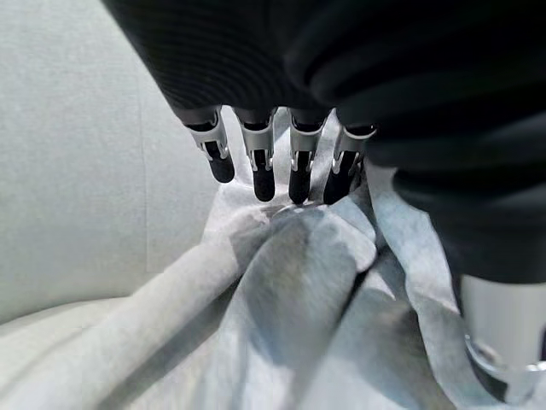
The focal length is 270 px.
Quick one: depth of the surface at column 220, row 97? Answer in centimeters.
8 centimeters
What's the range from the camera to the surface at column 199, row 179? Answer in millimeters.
288 millimeters
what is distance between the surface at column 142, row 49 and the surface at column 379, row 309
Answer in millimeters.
117 millimeters
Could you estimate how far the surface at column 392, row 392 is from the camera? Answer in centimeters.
10 centimeters
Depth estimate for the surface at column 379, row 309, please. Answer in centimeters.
11 centimeters
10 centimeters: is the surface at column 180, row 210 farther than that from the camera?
yes
